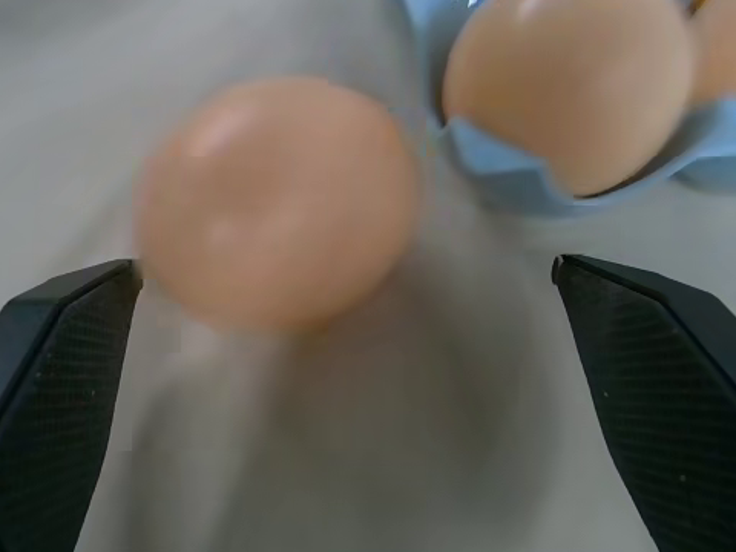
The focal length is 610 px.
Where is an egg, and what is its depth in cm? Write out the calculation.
Pixel: (571, 68)
Opposite edges: (482, 6), (675, 126)
Size in pixels = sqrt((675 - 482)**2 + (126 - 6)**2) = 227 px
Real size ~ 4.3 cm
Distance = focal length * real size / size in pixels = 610 * 4.3 / 227 = 11.6 cm
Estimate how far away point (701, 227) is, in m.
0.126
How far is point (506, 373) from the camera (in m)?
0.108
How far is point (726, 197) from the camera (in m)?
0.131
